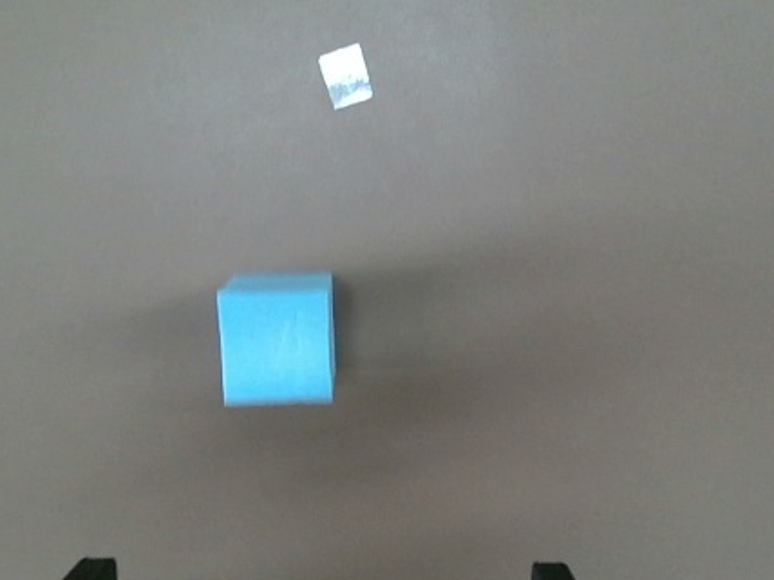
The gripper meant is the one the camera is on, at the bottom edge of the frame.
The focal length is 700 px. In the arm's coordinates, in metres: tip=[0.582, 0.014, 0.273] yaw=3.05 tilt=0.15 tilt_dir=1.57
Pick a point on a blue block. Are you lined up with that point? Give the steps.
Blue block: pixel (275, 340)
Where the gripper would land: (347, 307)
Error right in the image ≈ -0.039 m
Error up in the image ≈ -0.006 m
Image right, in the arm's axes = (cos(yaw), sin(yaw)) = (cos(3.05), sin(3.05)) = (-0.996, 0.091)
Image up, in the arm's axes = (-sin(yaw), cos(yaw)) = (-0.091, -0.996)
Move = error right × image right + error up × image up = -0.039 × (-0.996, 0.091) + (-0.006) × (-0.091, -0.996) = (0.039, 0.002) m
Target = tip + move = (0.582, 0.014) + (0.039, 0.002) = (0.621, 0.016) m
Distance to move = √(0.039² + 0.002²) = 0.039 m
Lined up (within 0.02 m)? 0.039 ≥ 0.02, so no
